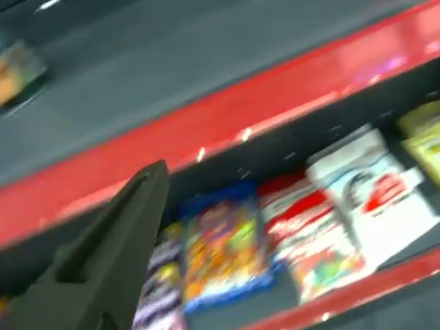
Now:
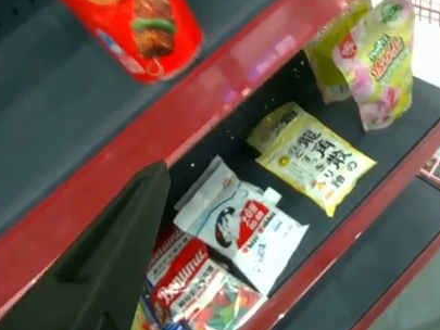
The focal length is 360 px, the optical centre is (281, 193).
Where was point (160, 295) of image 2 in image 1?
[273, 228]
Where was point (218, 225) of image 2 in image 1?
[350, 186]
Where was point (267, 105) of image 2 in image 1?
[429, 95]
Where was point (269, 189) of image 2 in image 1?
[412, 170]
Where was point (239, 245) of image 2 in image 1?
[364, 212]
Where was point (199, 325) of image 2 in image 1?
[299, 269]
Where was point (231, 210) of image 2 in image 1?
[367, 176]
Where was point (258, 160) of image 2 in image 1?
[405, 141]
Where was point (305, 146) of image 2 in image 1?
out of view
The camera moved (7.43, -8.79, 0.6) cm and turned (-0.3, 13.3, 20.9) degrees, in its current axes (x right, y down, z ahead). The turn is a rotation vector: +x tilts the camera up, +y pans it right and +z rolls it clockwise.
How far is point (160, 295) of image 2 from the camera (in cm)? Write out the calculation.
In image 1: (273, 228)
Lens distortion: small
With the camera's turn undone = (273, 228) rotated by (0.3, -13.3, -20.9) degrees = (203, 243)
Parallax in y = 243 - 295 = -52 px
Pixels from centre = 243 - 193 = 50 px
Depth = (focal length * move down - pixels from centre * move ahead) / parallax = (360 * (-8.79) - 50 * 0.6) / (-52) = (-3164.4 - 30) / (-52) = -3194.4 / (-52) = 61.4 cm
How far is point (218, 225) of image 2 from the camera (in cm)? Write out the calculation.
In image 1: (350, 186)
Lens distortion: small
With the camera's turn undone = (350, 186) rotated by (0.3, -13.3, -20.9) degrees = (260, 175)
Parallax in y = 175 - 225 = -50 px
Pixels from centre = 175 - 193 = -18 px
Depth = (focal length * move down - pixels from centre * move ahead) / parallax = (360 * (-8.79) - (-18) * 0.6) / (-50) = (-3164.4 - (-10.8)) / (-50) = -3153.6 / (-50) = 63.1 cm
